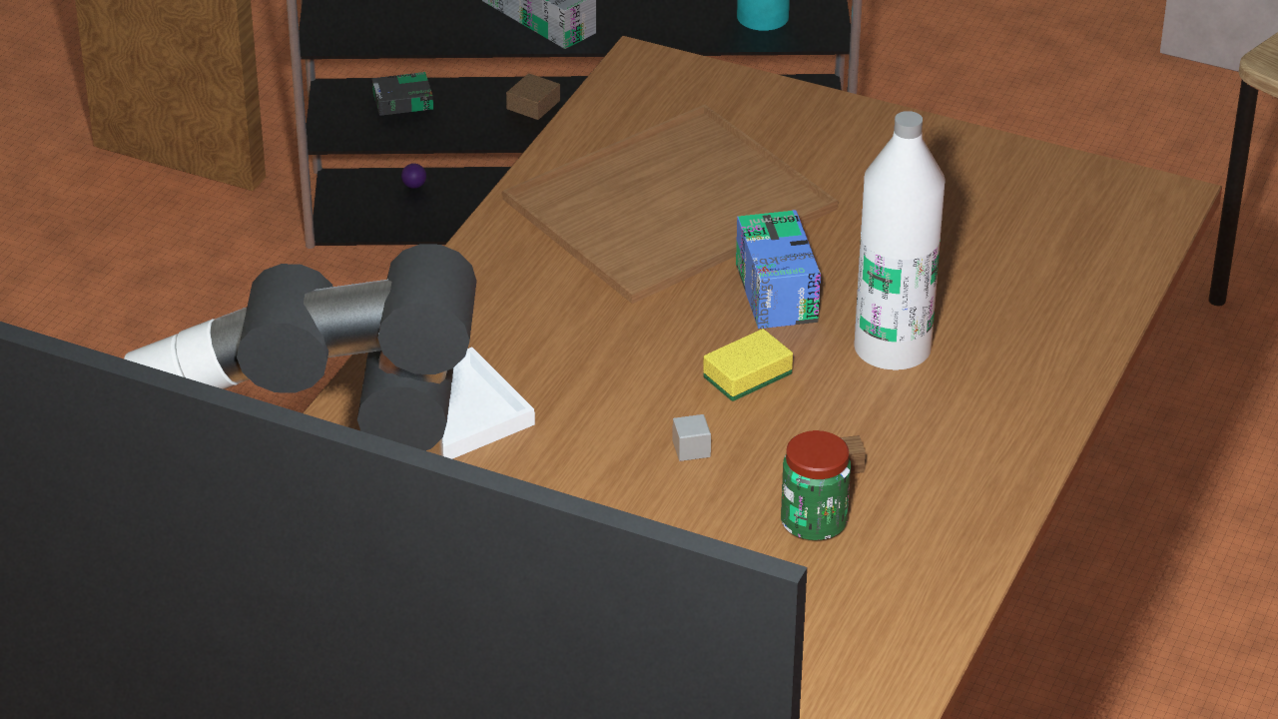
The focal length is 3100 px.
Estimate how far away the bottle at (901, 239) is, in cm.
337.5
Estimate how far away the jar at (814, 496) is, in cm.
327.1
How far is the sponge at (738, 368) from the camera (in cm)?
351.1
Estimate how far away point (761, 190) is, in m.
3.756
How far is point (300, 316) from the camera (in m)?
3.093
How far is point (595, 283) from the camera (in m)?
3.614
